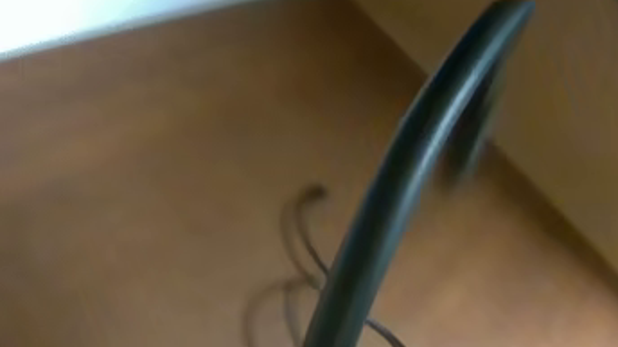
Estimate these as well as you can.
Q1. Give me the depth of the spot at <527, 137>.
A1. The camera is separated from the spot at <527, 137> by 0.952 m.

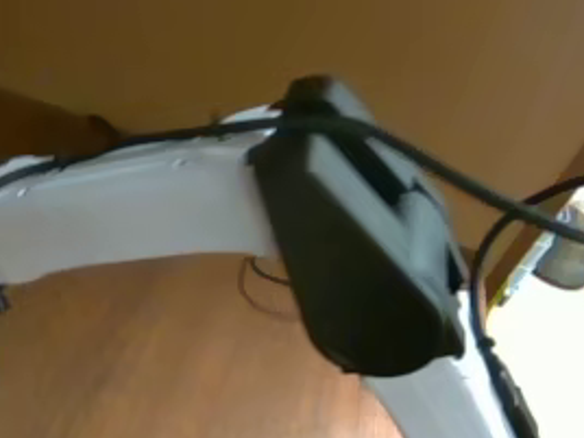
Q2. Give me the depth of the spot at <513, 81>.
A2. The camera is separated from the spot at <513, 81> by 0.873 m.

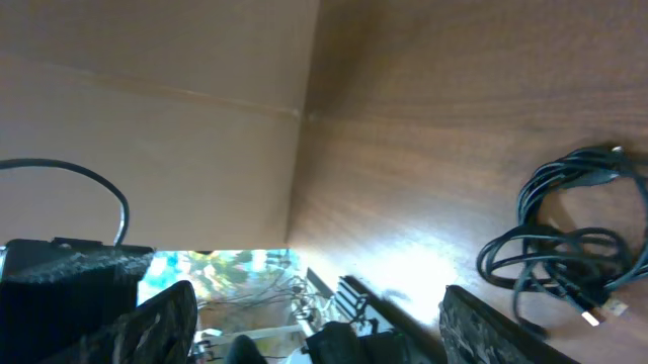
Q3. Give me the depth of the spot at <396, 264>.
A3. The camera is separated from the spot at <396, 264> by 0.553 m.

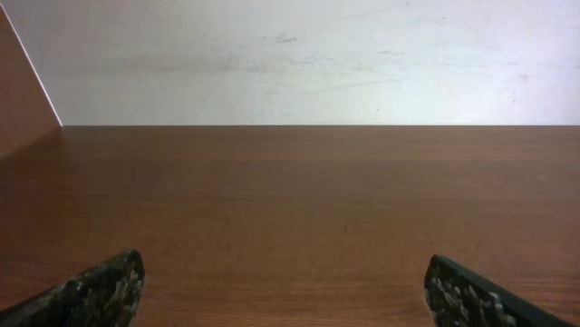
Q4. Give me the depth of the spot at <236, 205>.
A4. The camera is separated from the spot at <236, 205> by 0.398 m.

